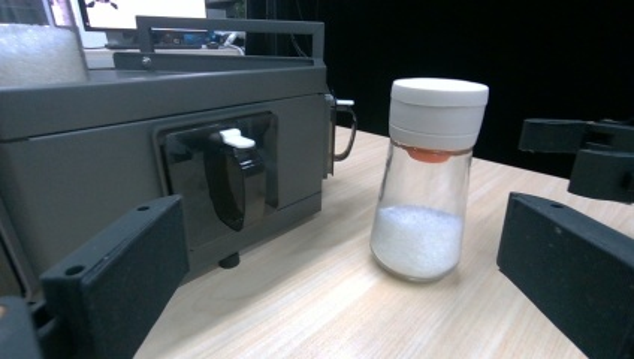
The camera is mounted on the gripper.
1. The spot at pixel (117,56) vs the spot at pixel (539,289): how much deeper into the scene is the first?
10.1 in.
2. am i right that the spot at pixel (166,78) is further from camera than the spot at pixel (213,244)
No.
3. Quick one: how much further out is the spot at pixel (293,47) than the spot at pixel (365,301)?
46.4 in.
